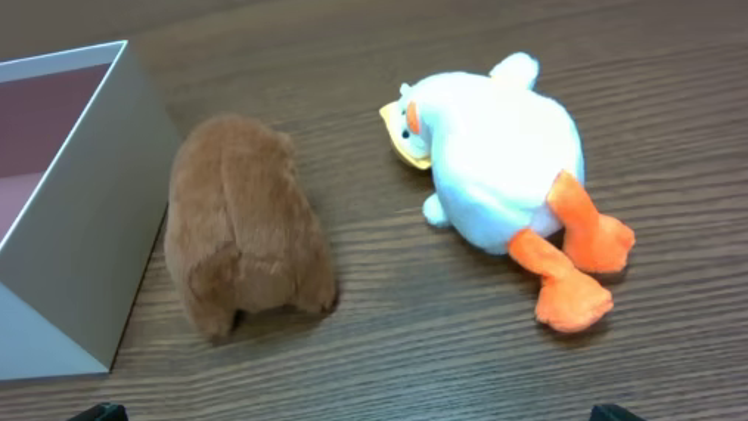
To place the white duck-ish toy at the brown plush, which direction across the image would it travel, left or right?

left

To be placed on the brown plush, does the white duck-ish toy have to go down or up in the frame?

down

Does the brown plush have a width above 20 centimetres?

No.

